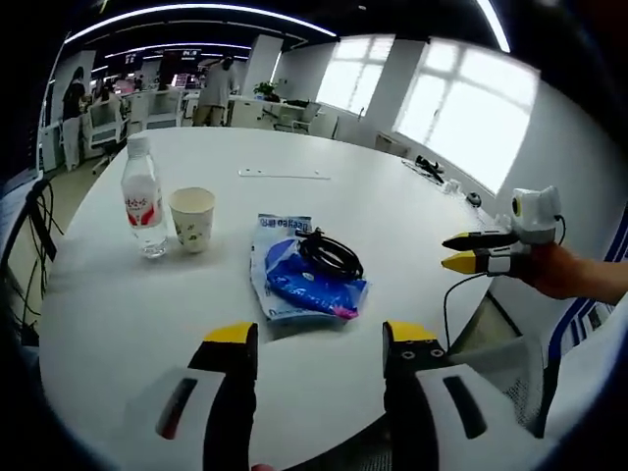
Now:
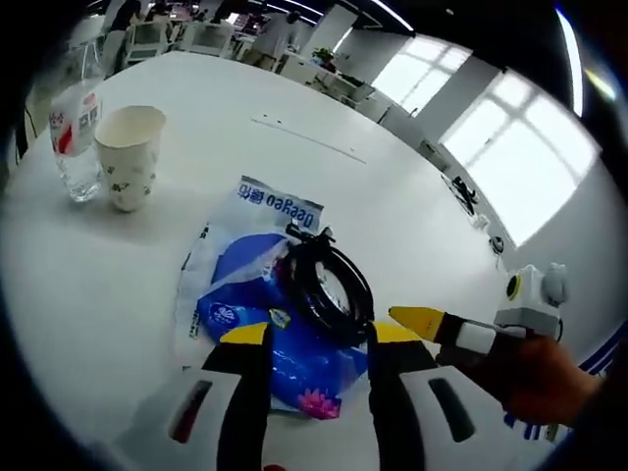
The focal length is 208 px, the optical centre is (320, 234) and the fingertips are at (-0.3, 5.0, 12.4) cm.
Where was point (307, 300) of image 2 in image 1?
[319, 263]
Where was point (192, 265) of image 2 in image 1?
[254, 264]
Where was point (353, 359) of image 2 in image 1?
[356, 287]
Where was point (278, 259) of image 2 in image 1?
[296, 249]
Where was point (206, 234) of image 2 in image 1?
[254, 248]
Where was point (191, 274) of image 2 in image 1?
[256, 268]
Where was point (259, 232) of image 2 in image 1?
[281, 240]
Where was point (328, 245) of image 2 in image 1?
[320, 236]
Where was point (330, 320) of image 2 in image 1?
[336, 270]
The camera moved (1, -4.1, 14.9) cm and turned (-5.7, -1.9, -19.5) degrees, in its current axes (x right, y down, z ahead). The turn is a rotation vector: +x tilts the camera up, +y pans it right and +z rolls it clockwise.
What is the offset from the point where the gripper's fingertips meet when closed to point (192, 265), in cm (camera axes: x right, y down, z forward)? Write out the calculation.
Match in image 1: (254, 264)
Lens distortion: too large to triangulate
Estimated depth: about 13.7 cm
Right of the camera: about -9.8 cm
Down from the camera: about 2.4 cm
Offset = (right, down, depth) - fingertips = (-9.8, 2.4, 13.7) - (-0.3, 5.0, 12.4) = (-9.5, -2.6, 1.3) cm
Between the fingers? no
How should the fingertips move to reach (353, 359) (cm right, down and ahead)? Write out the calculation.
Match in image 1: (356, 287)
Lens distortion: too large to triangulate
Estimated depth: about 14.4 cm
Right of the camera: about 2.7 cm
Down from the camera: about 10.1 cm
Offset = (right, down, depth) - fingertips = (2.7, 10.1, 14.4) - (-0.3, 5.0, 12.4) = (3.0, 5.1, 2.0) cm
Between the fingers? no
